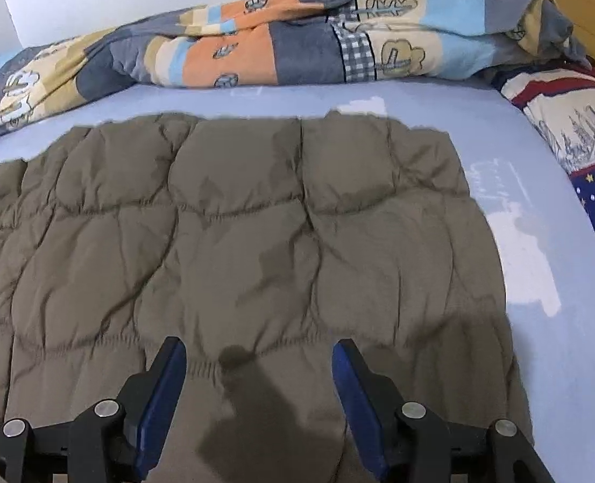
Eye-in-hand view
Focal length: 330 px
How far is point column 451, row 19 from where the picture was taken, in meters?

0.451 meters

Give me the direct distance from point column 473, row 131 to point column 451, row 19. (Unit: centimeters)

22.7 centimeters

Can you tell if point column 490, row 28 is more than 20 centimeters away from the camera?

Yes

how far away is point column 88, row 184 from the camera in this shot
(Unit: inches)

7.7 inches

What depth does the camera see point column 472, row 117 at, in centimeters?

47.2 centimeters

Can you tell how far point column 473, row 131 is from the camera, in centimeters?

44.6 centimeters

